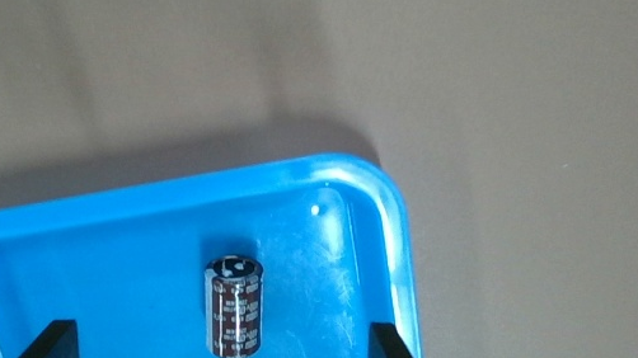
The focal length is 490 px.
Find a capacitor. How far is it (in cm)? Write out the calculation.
Pixel: (235, 305)
Edges: (206, 307), (261, 307)
Apparent size = 261 - 206 = 55 px
Actual size ~ 2.8 cm
Distance from the camera = focal length * actual size / apparent size = 490 * 2.8 / 55 = 24.9 cm
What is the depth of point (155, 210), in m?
0.228
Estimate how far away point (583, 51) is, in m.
0.237
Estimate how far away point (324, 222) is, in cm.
26.3
